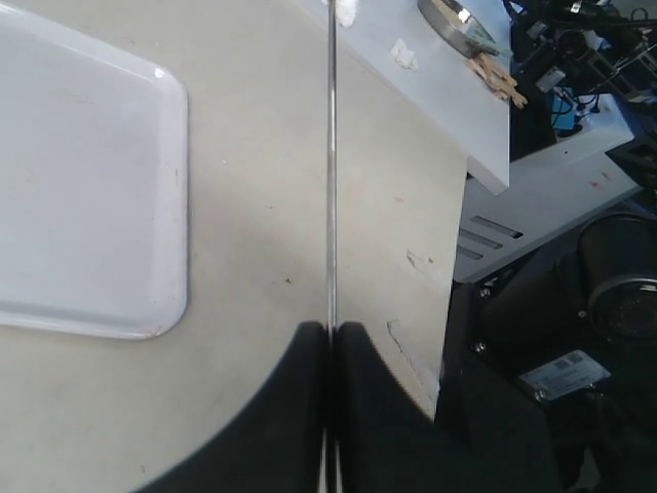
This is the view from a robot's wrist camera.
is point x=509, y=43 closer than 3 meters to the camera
yes

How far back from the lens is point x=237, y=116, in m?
approx. 0.475 meters

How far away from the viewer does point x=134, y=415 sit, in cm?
approx. 25.9 centimeters

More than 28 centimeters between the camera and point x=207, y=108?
yes

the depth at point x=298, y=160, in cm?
approx. 48.9 centimeters

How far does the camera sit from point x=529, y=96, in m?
approx. 1.395 meters

